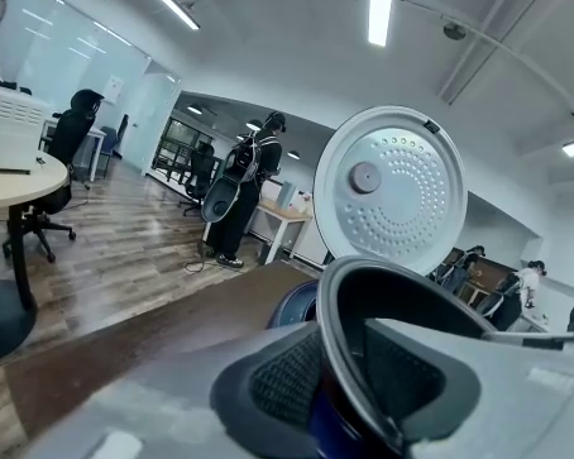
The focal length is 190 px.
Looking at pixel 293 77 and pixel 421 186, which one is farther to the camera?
pixel 293 77

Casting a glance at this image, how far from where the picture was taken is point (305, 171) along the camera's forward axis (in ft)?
13.793

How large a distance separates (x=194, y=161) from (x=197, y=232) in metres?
1.064

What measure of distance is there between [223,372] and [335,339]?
0.201 ft

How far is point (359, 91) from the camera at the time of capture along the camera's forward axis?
2.391 m

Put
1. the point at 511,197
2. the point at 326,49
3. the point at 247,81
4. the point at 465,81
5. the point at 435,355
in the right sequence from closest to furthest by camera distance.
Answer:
1. the point at 435,355
2. the point at 465,81
3. the point at 511,197
4. the point at 326,49
5. the point at 247,81

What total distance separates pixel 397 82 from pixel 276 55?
2.196 m

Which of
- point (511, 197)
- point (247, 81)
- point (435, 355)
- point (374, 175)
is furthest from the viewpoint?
point (247, 81)

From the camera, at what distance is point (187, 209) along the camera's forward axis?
9.908ft

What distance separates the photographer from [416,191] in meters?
0.239

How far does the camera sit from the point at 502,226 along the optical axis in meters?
2.389

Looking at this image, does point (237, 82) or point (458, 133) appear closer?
point (458, 133)

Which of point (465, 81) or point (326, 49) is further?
point (326, 49)

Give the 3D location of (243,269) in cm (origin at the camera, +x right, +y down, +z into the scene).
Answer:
(-48.2, 43.7, 211.9)

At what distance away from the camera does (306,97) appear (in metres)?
2.718

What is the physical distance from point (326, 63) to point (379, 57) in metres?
0.865

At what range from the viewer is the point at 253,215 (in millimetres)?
3153

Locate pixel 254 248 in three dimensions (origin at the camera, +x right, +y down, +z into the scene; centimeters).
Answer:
(-45.9, 26.7, 276.7)

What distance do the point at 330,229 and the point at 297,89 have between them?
3409mm

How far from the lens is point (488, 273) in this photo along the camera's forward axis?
242.6cm

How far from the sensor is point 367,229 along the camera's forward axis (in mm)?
246

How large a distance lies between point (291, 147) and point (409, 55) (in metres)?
2.988

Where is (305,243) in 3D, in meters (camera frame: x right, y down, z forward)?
(0.272, 0.213, 2.896)
